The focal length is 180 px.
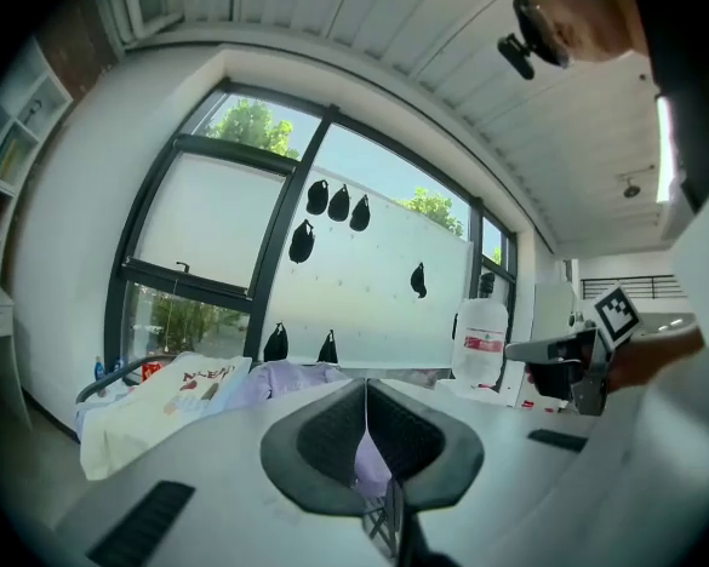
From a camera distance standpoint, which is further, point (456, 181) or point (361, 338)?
point (456, 181)

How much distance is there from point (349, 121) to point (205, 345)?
6.047ft

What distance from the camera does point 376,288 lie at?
1.23m

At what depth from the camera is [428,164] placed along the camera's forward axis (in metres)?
1.44

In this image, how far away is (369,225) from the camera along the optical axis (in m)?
1.23

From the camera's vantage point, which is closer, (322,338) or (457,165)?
(322,338)

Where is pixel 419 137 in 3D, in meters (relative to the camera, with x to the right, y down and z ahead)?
(0.516, -1.192, 1.203)

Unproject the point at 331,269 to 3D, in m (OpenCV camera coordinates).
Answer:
(-0.142, -0.087, 1.119)

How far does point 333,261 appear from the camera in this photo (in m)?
1.13

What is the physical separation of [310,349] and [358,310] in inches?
15.19

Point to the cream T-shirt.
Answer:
[183,395]

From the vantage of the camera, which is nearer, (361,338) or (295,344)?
(295,344)

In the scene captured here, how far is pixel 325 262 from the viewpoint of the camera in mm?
1107

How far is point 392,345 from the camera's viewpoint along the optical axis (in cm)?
125.6

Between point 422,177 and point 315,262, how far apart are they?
4.072ft

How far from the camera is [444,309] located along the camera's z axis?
4.781 feet

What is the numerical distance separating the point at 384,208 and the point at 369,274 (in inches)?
20.13

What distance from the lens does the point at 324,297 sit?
3.598 ft
